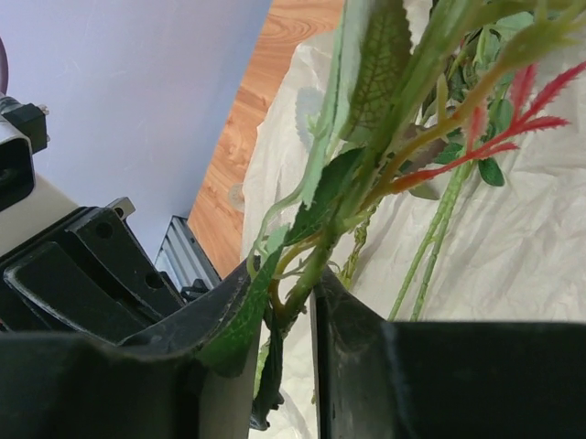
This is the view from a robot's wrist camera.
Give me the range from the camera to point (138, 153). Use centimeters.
Its depth is about 70.9 centimeters.

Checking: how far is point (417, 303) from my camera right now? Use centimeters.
I'd say 29.8 centimeters.

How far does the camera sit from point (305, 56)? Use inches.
Estimated at 15.4 inches.

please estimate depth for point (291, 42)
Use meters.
Roughly 0.565 meters.

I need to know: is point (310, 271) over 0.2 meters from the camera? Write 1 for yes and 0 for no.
0

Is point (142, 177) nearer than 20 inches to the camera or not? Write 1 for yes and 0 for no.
0

